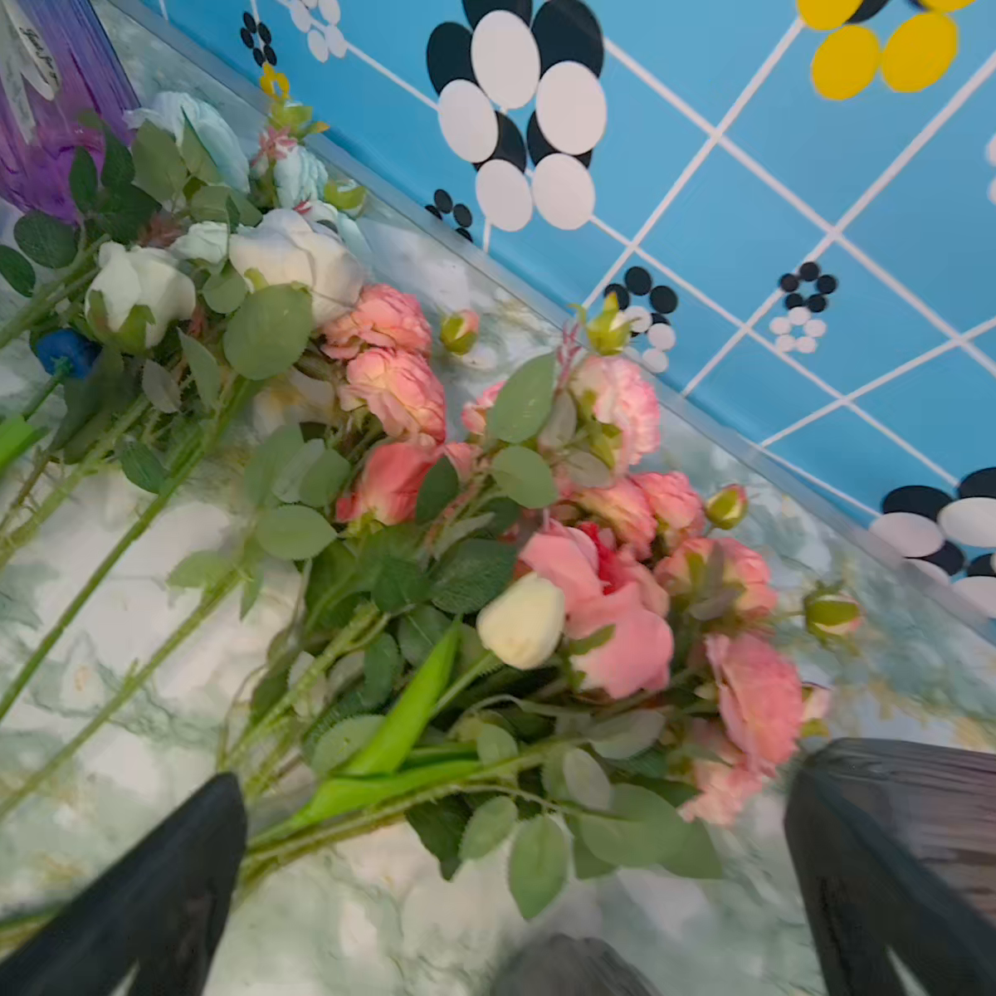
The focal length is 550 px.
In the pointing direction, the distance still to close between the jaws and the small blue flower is 11 inches.
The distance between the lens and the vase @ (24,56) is 11 inches.
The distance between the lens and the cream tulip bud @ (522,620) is 11 inches.
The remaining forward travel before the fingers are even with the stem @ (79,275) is 12 inches.
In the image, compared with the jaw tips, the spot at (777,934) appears lower.
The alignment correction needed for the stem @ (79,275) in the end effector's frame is 11 inches to the left and 2 inches up.
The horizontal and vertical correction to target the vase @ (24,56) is 10 inches to the left and 6 inches up.
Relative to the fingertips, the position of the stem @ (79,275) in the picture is higher.
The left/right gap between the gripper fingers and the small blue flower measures 10 inches to the left.
